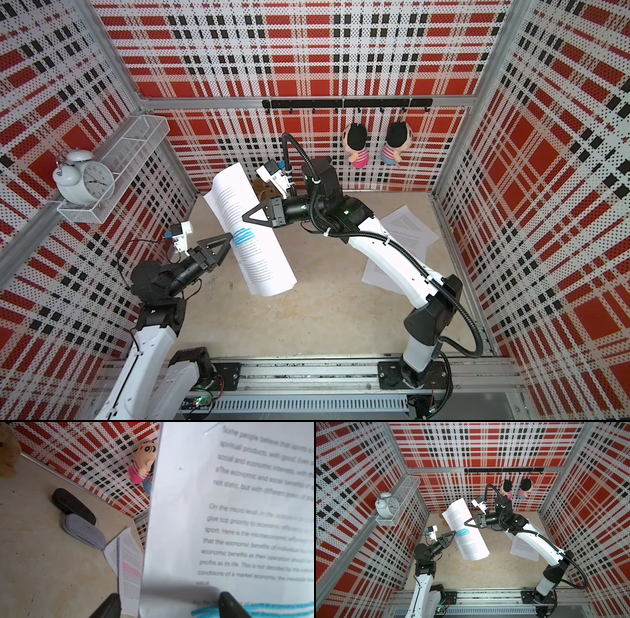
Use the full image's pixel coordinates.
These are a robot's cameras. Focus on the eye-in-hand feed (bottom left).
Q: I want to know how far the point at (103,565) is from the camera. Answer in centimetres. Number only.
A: 55.3
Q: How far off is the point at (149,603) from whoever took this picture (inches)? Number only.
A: 3.6
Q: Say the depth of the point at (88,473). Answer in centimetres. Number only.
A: 67.5
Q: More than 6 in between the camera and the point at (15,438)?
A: Yes
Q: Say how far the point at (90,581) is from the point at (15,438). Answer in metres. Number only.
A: 0.383
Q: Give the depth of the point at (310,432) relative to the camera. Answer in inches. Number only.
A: 2.8
